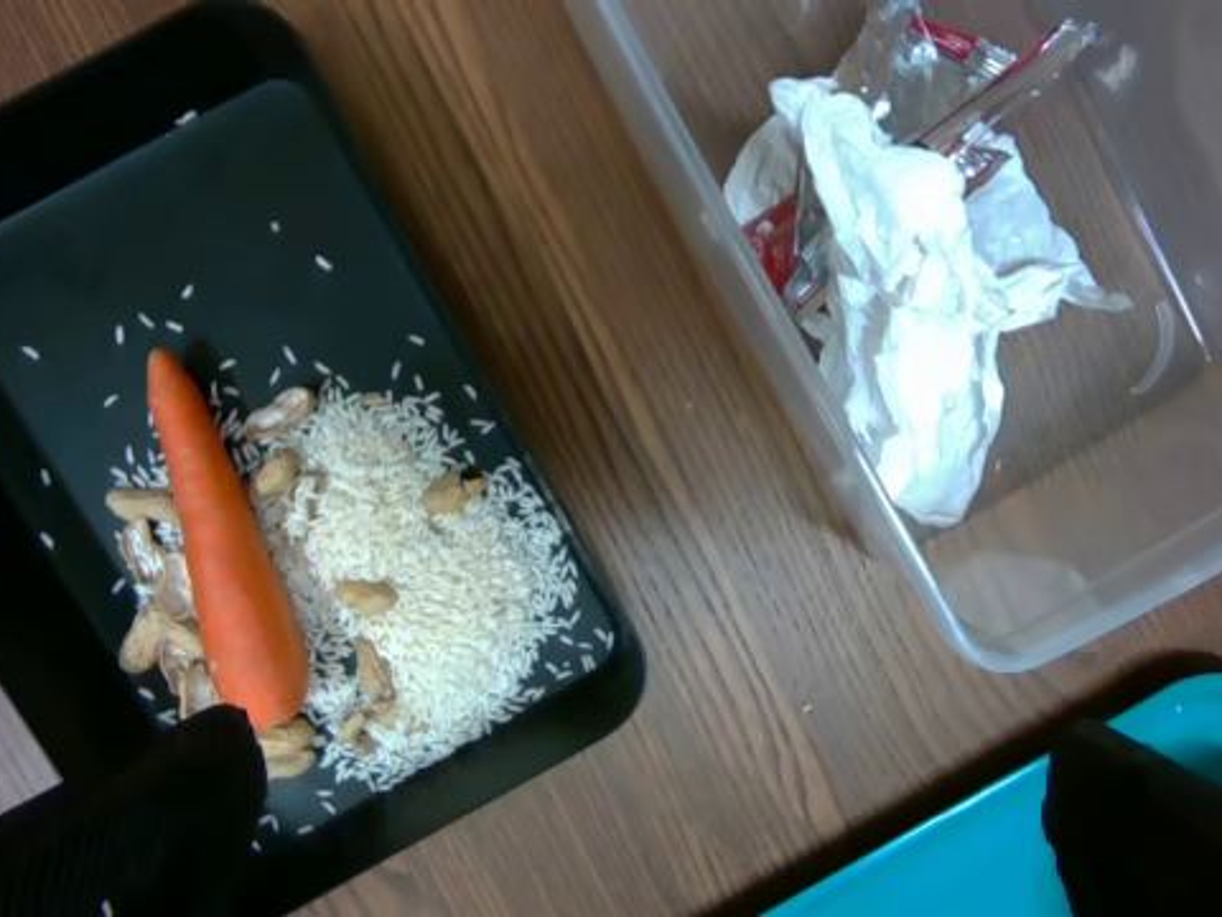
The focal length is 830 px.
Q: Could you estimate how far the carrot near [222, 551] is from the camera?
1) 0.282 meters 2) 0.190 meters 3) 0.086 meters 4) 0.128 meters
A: 1
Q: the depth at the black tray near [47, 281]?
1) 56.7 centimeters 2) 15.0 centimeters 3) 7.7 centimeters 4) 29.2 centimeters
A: 4
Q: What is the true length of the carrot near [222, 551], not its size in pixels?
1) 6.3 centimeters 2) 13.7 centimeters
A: 2
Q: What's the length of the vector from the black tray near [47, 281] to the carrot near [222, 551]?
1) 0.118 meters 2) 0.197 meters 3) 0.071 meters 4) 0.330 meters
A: 1
